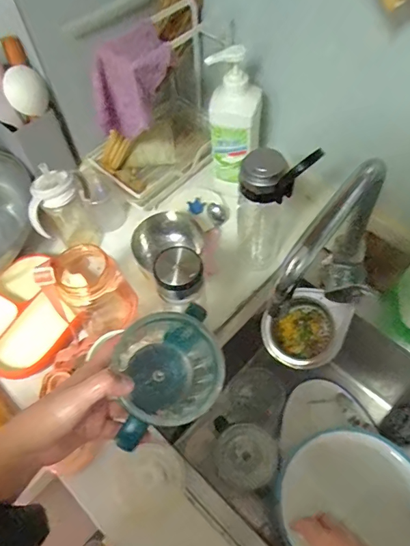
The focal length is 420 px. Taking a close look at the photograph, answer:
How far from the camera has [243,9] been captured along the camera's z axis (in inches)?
27.14

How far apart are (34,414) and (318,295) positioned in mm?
494

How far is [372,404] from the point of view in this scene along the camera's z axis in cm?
84.9

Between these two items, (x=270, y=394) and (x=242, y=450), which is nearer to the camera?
(x=242, y=450)

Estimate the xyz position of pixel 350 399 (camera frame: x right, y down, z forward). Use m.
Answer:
(0.273, 0.238, 0.786)

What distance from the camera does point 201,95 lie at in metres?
0.85

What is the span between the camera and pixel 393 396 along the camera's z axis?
33.44 inches

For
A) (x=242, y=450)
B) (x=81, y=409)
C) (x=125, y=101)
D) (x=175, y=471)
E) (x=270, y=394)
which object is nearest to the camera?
(x=81, y=409)

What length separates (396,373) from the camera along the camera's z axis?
0.87 m

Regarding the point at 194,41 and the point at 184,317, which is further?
the point at 194,41

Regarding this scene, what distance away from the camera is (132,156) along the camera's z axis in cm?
83.8

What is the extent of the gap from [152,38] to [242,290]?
0.43m

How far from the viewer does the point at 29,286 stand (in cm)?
75.5

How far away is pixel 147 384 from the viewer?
0.42 metres

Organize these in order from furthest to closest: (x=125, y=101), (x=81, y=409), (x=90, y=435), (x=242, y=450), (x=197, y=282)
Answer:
1. (x=242, y=450)
2. (x=125, y=101)
3. (x=197, y=282)
4. (x=90, y=435)
5. (x=81, y=409)

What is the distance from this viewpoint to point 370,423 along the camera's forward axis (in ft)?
2.52

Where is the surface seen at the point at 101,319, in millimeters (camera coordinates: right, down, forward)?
(-140, 63, 564)

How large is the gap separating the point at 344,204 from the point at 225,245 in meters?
0.38

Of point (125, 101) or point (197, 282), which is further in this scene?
point (125, 101)

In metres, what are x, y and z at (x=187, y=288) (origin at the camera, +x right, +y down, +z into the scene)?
(-0.021, 0.019, 0.511)

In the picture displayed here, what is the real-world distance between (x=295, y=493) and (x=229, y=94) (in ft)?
2.19

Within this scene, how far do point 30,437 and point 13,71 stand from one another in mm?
584

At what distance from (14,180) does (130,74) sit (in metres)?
0.43
